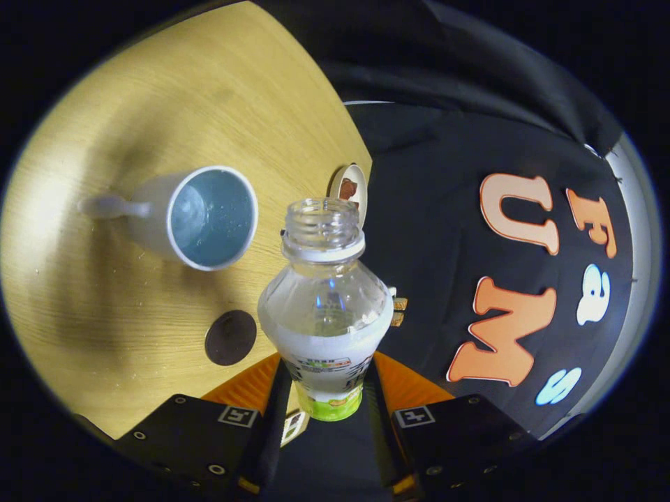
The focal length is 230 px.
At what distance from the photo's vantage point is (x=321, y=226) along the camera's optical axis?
78 millimetres

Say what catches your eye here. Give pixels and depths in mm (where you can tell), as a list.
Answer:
- clear plastic bottle (325, 306)
- dark round coaster (230, 337): 288 mm
- pale wooden table (121, 104)
- white cup (195, 217): 192 mm

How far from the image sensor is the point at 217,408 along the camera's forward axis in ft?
0.199

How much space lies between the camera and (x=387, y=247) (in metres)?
0.700

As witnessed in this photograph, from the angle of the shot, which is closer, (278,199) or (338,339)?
(338,339)

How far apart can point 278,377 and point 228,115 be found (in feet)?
0.965

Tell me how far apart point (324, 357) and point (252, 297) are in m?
0.278

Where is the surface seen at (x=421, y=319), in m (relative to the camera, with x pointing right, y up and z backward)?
(0.247, -0.222, -0.594)

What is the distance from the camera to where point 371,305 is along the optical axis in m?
0.089

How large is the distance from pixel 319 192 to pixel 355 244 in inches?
15.05

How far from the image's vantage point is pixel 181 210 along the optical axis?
0.179m

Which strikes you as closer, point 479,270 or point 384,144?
point 479,270

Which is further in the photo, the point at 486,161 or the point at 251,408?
the point at 486,161

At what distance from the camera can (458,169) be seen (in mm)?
678

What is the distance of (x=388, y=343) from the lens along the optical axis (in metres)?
0.607

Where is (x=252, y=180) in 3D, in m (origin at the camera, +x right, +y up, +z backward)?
(-0.109, 0.110, -0.279)

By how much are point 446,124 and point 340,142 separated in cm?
62.4

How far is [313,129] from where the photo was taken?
1.208 ft
